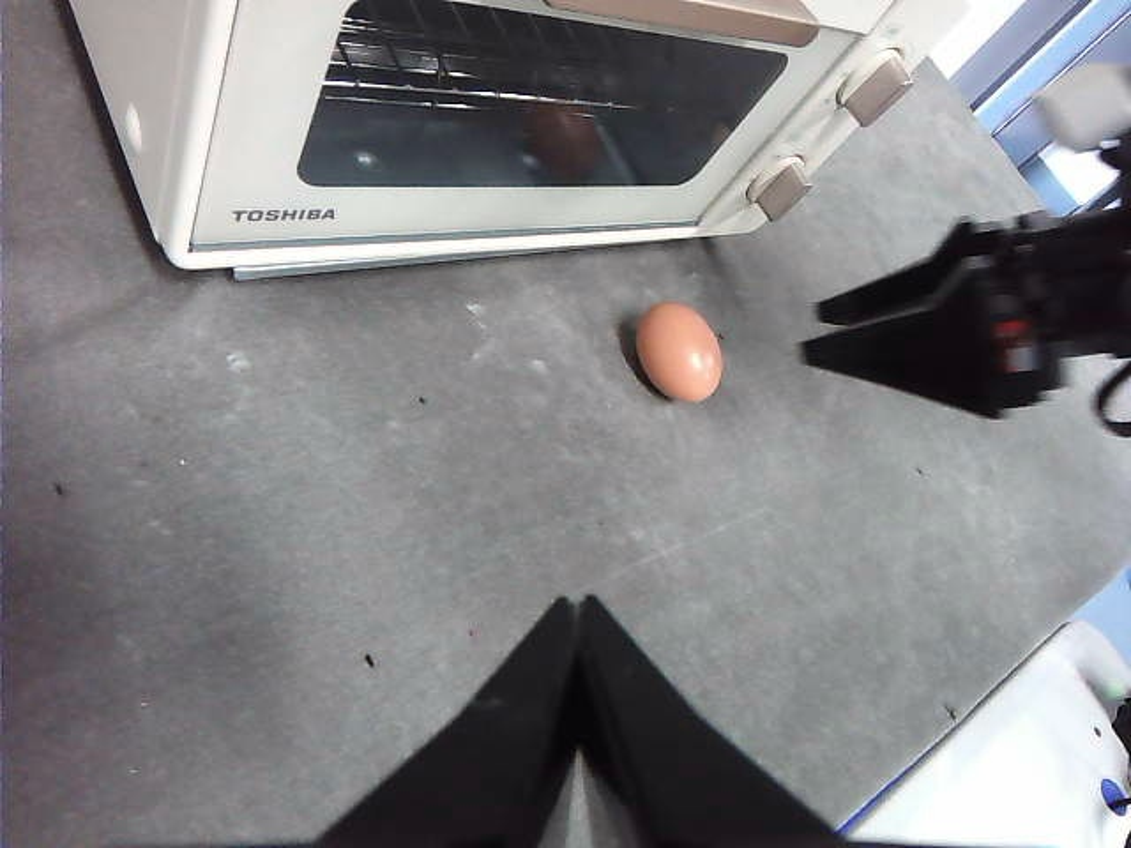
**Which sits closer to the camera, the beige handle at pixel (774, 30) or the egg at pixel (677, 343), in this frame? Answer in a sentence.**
Weighing the beige handle at pixel (774, 30) against the egg at pixel (677, 343) for camera distance, the nearer is the beige handle.

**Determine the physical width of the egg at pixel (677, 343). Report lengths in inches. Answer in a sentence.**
The real width of the egg at pixel (677, 343) is roughly 2 in.

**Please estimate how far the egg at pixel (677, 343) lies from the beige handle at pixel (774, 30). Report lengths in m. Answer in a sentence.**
Measured in 3D, the distance from the egg at pixel (677, 343) to the beige handle at pixel (774, 30) is 0.17 m.

